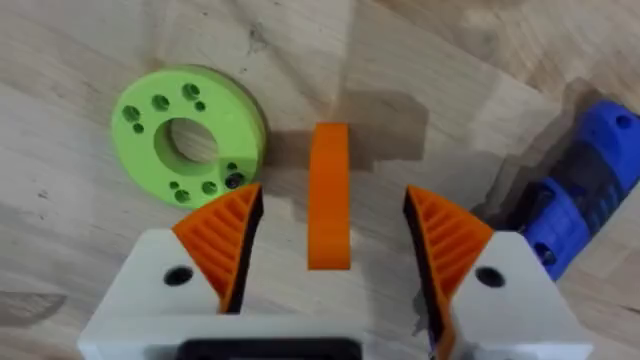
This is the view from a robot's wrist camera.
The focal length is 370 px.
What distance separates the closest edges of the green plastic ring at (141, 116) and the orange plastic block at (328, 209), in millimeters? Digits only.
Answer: 30
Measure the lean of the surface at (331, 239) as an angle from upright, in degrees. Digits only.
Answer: 56
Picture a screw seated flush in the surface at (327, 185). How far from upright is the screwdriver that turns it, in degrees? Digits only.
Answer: 57
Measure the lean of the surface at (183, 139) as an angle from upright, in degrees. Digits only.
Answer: 90
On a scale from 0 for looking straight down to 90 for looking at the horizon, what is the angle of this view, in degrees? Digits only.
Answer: 29
